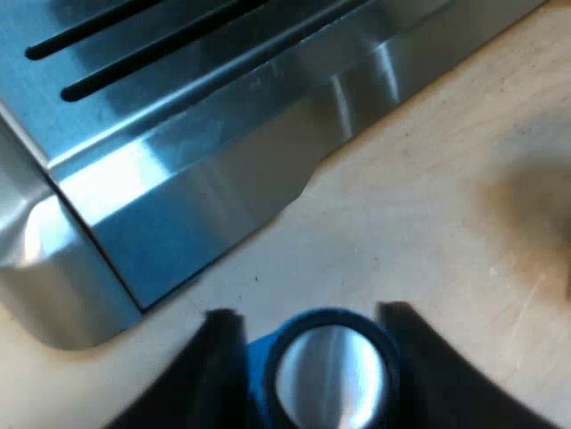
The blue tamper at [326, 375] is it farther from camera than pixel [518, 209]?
no
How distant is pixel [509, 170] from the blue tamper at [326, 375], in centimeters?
roughly 13.9cm
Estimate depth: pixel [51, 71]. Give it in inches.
roughly 4.9in
